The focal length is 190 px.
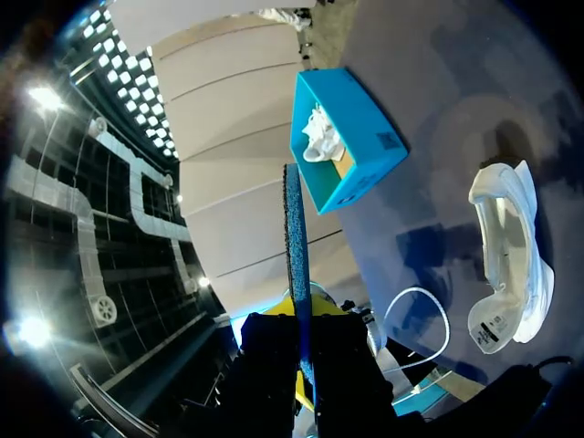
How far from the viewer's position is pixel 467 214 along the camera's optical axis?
0.25 meters

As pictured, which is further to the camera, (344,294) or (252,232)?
(344,294)

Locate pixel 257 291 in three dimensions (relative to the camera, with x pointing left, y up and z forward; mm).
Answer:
(489, -692, 1858)

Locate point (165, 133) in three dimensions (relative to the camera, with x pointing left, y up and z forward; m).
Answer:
(3.766, 2.448, 3.745)

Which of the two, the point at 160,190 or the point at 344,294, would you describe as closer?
the point at 344,294

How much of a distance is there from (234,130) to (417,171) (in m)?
2.13

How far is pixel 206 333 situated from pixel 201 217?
4917mm

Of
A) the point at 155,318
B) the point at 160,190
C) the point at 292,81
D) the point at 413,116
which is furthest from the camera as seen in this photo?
the point at 160,190

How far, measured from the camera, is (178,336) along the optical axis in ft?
12.47

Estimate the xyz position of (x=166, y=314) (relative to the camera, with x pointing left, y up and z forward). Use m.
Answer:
(3.720, -2.413, 3.745)

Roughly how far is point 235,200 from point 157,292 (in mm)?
4276

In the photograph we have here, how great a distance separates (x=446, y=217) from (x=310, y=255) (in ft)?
5.48

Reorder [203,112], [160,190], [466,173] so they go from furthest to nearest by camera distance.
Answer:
[160,190]
[203,112]
[466,173]

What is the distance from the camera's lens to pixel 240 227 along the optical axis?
1.77m

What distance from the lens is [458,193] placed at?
262 millimetres

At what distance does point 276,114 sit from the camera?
6.526 feet

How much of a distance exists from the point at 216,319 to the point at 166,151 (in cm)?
555.5

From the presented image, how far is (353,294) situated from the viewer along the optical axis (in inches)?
81.10

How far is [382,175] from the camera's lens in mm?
450

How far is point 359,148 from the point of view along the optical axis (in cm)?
32.9

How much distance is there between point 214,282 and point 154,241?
4.11 meters

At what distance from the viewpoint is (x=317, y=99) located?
349 millimetres

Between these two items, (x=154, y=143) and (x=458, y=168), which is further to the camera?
(x=154, y=143)
